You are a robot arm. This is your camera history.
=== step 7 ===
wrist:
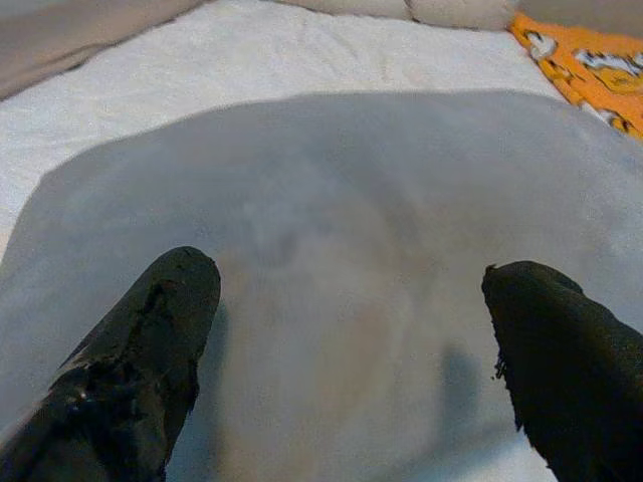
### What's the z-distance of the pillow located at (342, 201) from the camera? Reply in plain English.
The pillow located at (342, 201) has a depth from the camera of 17.4 cm.

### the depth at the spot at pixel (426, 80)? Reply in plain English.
The estimated depth of the spot at pixel (426, 80) from the camera is 65.3 cm.

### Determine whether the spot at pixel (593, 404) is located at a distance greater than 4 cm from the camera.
Yes

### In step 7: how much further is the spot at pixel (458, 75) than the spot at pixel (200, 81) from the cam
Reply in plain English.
The camera's distance to the spot at pixel (458, 75) is greater than its distance to the spot at pixel (200, 81) by 11.0 cm.

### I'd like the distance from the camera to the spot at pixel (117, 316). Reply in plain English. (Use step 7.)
In camera coordinates, the spot at pixel (117, 316) has a depth of 6.9 cm.

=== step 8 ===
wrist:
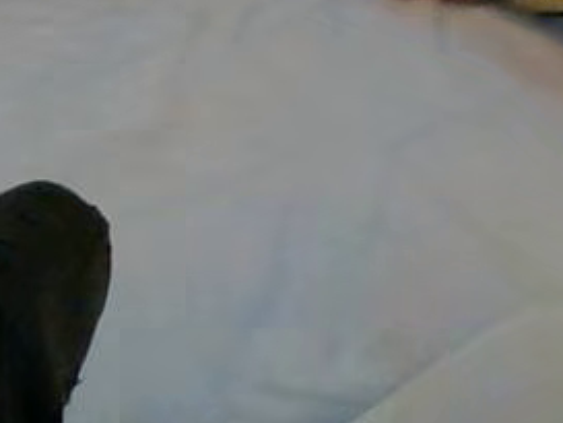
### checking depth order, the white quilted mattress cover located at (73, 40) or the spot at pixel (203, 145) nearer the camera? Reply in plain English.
Of the two, the white quilted mattress cover located at (73, 40) and the spot at pixel (203, 145), the one nearest the camera is the spot at pixel (203, 145).

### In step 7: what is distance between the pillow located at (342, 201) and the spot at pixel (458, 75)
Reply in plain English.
Going straight from the pillow located at (342, 201) to the spot at pixel (458, 75) covers 61.0 cm.

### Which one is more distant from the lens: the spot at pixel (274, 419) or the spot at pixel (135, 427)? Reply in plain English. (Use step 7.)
Of the spot at pixel (274, 419) and the spot at pixel (135, 427), the camera is farther from the spot at pixel (274, 419).

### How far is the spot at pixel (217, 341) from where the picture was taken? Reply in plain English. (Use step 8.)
Along the camera's viewing axis, the spot at pixel (217, 341) is 29.7 cm out.

